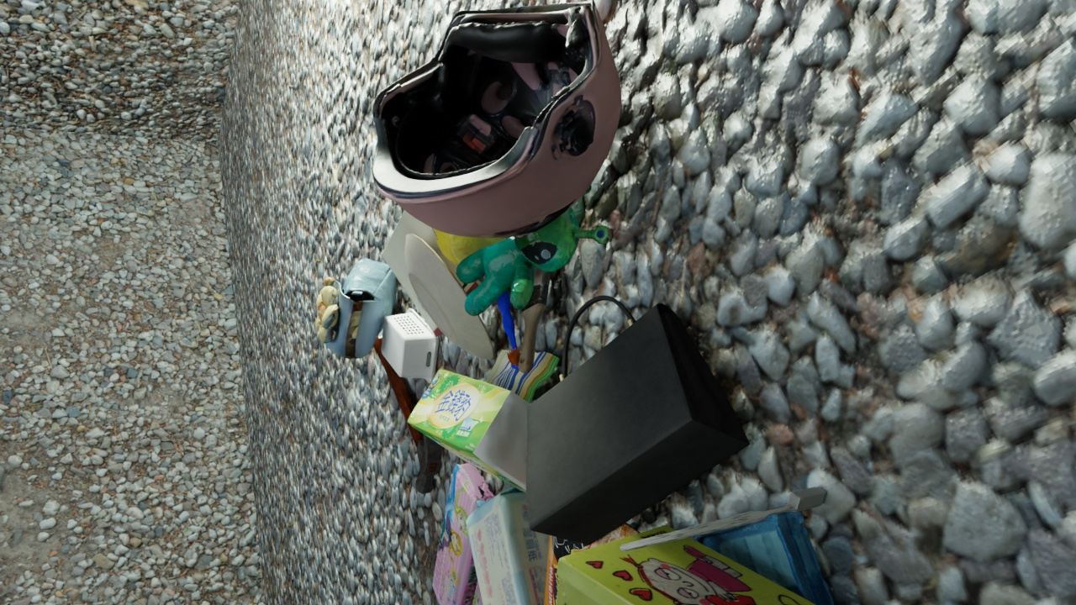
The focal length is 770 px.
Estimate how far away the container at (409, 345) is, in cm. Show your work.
Opposite edges: (409, 308), (409, 378)
Actual size across the view ~ 10.8 cm
Apparent size = 378 - 308 = 70 px
Distance = focal length * actual size / apparent size = 770 * 10.8 / 70 = 118.8 cm
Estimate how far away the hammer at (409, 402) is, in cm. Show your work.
Opposite edges: (381, 339), (427, 492)
Actual size across the view ~ 26.0 cm
Apparent size = sqrt((427 - 381)**2 + (492 - 339)**2) = 160 px
Distance = focal length * actual size / apparent size = 770 * 26.0 / 160 = 125.1 cm
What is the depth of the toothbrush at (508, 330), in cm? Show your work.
Opposite edges: (502, 294), (516, 363)
Actual size across the view ~ 8.1 cm
Apparent size = sqrt((516 - 502)**2 + (363 - 294)**2) = 70 px
Distance = focal length * actual size / apparent size = 770 * 8.1 / 70 = 89.1 cm
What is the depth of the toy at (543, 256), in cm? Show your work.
Opposite edges: (464, 302), (610, 229)
Actual size across the view ~ 17.0 cm
Apparent size = sqrt((610 - 464)**2 + (302 - 229)**2) = 163 px
Distance = focal length * actual size / apparent size = 770 * 17.0 / 163 = 80.3 cm
